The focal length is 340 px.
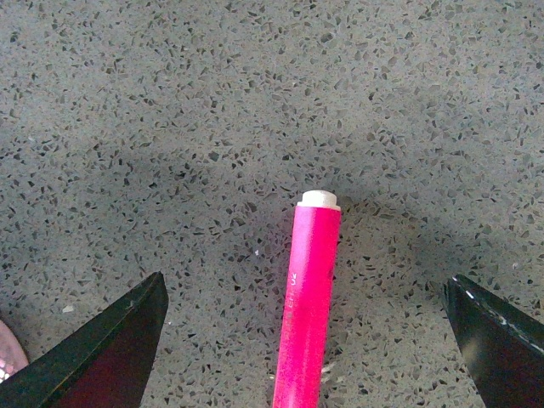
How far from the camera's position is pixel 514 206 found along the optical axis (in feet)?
0.38

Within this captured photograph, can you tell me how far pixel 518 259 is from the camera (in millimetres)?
114

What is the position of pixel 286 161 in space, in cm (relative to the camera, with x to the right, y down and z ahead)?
(0.5, -1.7, 12.2)

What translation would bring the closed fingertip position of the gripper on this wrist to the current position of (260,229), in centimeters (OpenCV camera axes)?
(-1.2, -1.5, 2.1)

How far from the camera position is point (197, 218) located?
0.404 ft

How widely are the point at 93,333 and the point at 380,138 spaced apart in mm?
104

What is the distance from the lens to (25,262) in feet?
0.42

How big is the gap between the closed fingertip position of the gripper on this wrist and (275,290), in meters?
0.02

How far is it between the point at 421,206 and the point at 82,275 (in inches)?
4.95

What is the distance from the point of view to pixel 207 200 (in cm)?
12.3

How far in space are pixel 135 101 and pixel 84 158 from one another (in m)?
0.03

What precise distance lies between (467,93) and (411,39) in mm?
27

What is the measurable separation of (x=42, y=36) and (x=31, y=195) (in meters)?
0.06

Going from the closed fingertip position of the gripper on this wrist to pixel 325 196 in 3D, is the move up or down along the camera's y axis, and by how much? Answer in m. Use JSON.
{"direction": "up", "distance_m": 0.026}

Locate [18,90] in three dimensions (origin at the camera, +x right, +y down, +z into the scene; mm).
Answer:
(-100, -46, 131)

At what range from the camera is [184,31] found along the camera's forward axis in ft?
0.42

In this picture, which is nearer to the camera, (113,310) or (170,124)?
(113,310)

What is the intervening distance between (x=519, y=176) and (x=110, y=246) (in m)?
0.15

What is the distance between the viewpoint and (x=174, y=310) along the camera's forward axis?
0.12 meters

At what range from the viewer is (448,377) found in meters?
0.11

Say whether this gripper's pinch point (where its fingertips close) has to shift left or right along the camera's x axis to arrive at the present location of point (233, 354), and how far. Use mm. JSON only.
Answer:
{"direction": "left", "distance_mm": 22}

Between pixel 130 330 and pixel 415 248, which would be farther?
pixel 415 248

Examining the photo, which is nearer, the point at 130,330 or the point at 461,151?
the point at 130,330

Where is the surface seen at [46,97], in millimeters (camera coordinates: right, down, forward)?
(-88, -43, 130)

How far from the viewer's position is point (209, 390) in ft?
0.39
